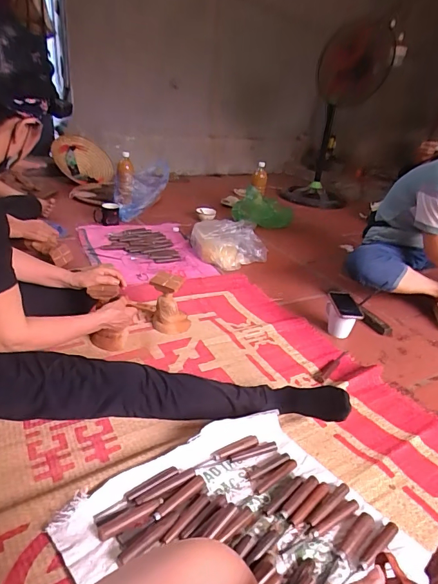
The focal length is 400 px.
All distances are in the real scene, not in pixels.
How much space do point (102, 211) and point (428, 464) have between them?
1.651m

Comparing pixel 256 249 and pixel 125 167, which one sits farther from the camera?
pixel 125 167

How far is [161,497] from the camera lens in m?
0.736

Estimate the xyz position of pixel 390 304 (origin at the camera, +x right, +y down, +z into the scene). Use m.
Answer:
(0.656, 0.048, 1.550)

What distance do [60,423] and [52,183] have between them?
180.9 cm

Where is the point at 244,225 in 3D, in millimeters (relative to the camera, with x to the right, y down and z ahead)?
(111, -288, 1762)

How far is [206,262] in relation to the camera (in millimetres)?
1697

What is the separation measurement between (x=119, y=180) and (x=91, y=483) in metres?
1.578

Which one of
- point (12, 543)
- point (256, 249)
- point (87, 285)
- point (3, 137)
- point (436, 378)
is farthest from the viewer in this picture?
point (256, 249)

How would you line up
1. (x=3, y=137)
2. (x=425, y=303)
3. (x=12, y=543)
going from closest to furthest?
(x=12, y=543) < (x=3, y=137) < (x=425, y=303)

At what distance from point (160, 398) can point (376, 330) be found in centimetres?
81.3

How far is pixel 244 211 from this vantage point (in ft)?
7.189

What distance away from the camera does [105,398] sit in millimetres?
858

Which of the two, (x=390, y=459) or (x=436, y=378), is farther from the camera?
(x=436, y=378)

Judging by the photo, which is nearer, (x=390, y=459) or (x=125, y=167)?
(x=390, y=459)

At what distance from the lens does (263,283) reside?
1.579 meters

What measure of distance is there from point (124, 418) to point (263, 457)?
31.5 cm

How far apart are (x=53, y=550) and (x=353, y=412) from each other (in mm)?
717

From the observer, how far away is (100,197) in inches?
88.41

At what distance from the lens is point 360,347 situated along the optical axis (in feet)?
4.220

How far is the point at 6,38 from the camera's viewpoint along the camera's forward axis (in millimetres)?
638

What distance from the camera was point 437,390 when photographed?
1.132 m

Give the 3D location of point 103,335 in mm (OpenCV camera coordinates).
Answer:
(-319, 120, 1115)
